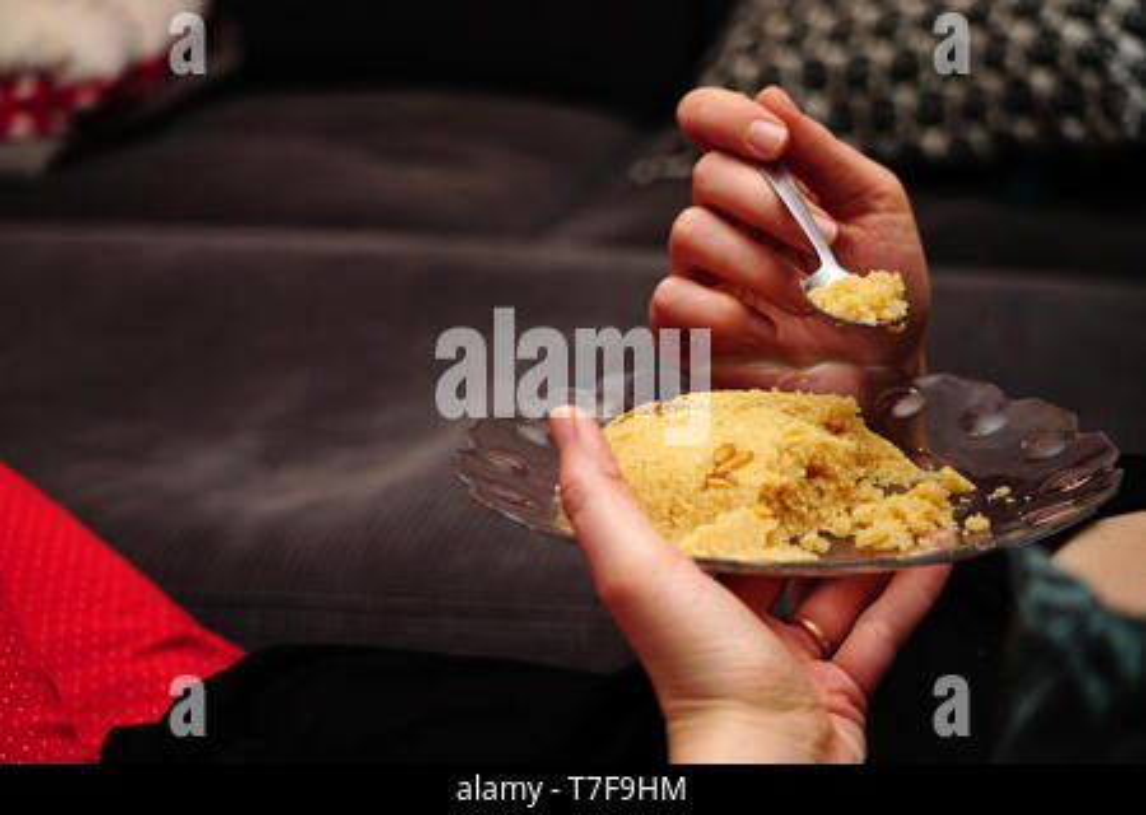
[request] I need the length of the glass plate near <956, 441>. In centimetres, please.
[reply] Around 20.2 cm
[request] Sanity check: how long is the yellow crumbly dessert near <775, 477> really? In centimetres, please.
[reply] Around 10.6 cm
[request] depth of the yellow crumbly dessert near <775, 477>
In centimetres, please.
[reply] Around 58.1 cm
